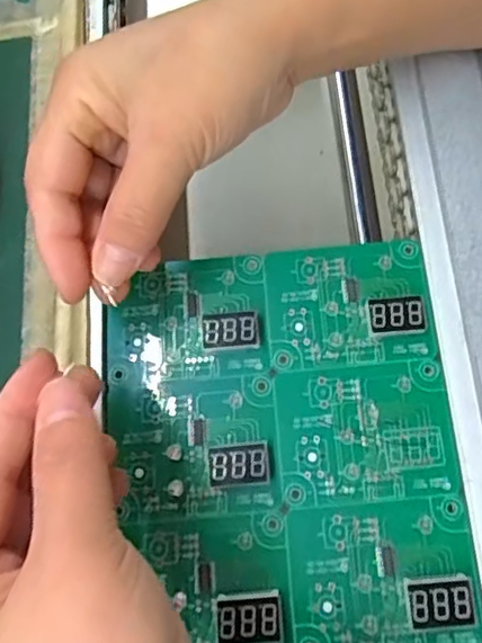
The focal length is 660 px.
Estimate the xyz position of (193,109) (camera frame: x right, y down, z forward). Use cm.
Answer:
(-1.6, -7.2, 21.5)

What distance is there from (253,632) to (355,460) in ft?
0.227

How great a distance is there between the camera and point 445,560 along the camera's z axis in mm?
269

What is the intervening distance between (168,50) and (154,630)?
169mm

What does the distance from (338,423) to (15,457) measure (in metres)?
0.126

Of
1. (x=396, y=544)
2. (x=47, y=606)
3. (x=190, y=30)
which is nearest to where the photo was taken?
(x=47, y=606)

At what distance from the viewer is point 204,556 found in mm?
277

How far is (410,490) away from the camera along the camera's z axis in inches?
10.78

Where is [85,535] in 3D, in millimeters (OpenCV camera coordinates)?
(-40, 53, 187)

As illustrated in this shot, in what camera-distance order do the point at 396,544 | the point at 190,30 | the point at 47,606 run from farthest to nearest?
the point at 396,544 > the point at 190,30 > the point at 47,606

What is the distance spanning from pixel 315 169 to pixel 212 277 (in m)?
0.156

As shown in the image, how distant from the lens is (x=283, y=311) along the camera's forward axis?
11.39 inches

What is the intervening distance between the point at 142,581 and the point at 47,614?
25 mm

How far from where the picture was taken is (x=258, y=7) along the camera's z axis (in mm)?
219

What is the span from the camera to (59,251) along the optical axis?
234 millimetres

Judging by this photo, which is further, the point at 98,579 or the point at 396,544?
the point at 396,544

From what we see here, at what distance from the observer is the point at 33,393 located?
223 mm

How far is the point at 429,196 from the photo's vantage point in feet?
0.930

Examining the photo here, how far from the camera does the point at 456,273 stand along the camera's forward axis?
274 millimetres

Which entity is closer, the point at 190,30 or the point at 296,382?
the point at 190,30

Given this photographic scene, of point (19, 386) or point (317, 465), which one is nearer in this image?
point (19, 386)

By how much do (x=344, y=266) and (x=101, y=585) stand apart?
0.527ft

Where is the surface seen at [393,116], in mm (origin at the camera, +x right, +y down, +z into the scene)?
(74, -99, 303)
